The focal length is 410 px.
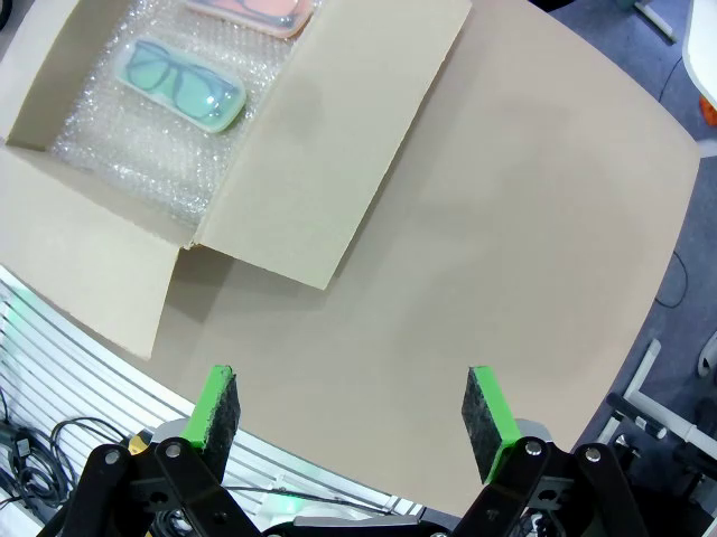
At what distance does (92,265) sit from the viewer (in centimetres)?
30.1

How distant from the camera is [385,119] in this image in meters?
0.343

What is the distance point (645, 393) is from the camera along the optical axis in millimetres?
1358

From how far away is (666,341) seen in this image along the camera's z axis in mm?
1332

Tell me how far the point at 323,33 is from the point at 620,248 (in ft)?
1.317

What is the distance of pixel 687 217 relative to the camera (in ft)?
4.149

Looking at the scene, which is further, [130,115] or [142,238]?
[130,115]

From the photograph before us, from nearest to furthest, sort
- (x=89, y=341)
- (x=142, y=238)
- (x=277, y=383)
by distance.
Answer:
(x=142, y=238), (x=277, y=383), (x=89, y=341)

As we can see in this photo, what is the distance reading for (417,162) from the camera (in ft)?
1.293

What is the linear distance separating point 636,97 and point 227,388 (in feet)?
1.795

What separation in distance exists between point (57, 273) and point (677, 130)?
0.747 m

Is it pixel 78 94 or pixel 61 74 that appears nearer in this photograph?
pixel 61 74

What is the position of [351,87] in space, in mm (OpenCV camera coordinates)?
(-7, -160, 319)

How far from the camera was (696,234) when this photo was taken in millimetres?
1279

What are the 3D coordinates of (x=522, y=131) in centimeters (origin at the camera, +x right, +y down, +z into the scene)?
(17.6, -15.7, 39.5)

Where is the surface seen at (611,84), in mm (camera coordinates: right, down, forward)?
(310, -236, 391)

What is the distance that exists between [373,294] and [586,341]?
264 mm

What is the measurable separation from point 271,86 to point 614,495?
1.072 feet

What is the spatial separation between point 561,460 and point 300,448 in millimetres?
386

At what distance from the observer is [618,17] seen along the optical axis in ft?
3.911

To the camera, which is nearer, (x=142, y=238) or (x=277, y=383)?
(x=142, y=238)

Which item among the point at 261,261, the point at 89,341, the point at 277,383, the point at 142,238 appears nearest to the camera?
the point at 142,238

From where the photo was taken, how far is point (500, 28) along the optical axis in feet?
1.244
